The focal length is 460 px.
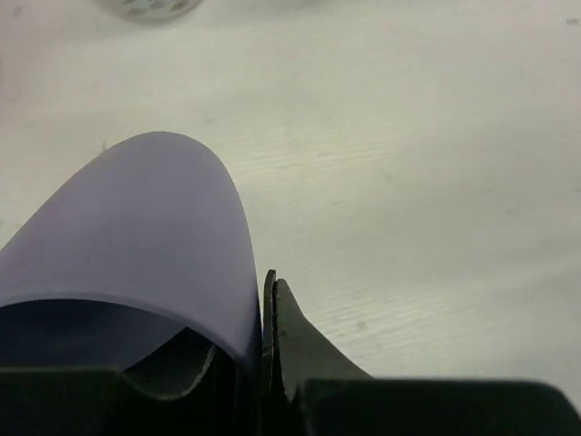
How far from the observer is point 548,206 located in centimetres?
35.7

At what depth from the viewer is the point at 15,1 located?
0.280 metres

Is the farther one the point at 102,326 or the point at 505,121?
the point at 505,121

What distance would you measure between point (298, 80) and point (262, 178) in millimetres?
72

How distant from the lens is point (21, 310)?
0.118m

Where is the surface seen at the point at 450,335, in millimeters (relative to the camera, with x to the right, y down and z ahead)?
(118, 87, 337)

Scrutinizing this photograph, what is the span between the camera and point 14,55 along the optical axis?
27.9 cm

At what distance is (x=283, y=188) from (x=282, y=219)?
0.068 ft

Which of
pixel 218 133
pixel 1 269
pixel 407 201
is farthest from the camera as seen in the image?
pixel 407 201

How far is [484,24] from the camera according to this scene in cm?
34.8

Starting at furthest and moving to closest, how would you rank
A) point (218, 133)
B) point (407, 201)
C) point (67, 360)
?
point (407, 201) > point (218, 133) > point (67, 360)

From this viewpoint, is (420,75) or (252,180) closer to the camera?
(252,180)

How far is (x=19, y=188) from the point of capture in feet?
0.912

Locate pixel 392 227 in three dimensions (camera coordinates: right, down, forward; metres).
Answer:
(0.073, 0.007, 0.329)

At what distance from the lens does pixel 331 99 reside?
0.322 m

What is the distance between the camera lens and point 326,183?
31.9cm

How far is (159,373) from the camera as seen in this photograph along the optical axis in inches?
3.14

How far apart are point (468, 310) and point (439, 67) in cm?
18.0

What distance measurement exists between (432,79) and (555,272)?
0.177 m

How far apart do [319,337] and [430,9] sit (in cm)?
31.1

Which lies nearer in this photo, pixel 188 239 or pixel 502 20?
pixel 188 239

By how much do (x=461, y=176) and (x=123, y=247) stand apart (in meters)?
0.294

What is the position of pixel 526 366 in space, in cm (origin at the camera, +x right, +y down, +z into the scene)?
(18.1, 11.4, 35.0)
